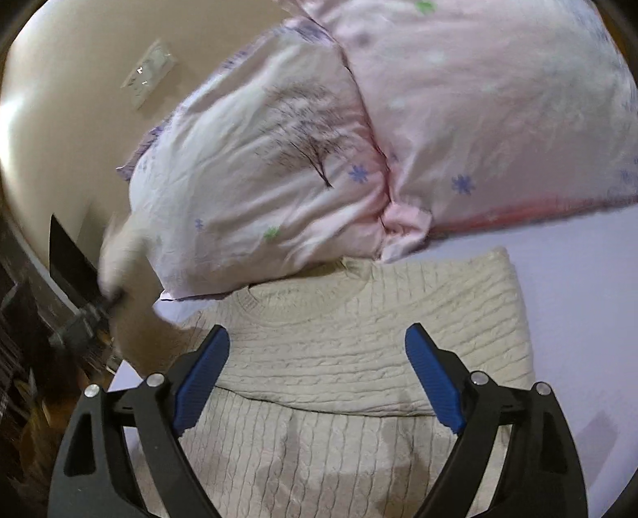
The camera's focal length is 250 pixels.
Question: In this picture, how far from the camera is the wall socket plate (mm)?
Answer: roughly 387 mm

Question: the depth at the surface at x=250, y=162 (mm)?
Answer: roughly 277 mm

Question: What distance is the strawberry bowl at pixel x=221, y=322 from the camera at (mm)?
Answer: I don't see any strawberry bowl in this image.

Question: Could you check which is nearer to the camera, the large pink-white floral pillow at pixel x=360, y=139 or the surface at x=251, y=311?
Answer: the large pink-white floral pillow at pixel x=360, y=139

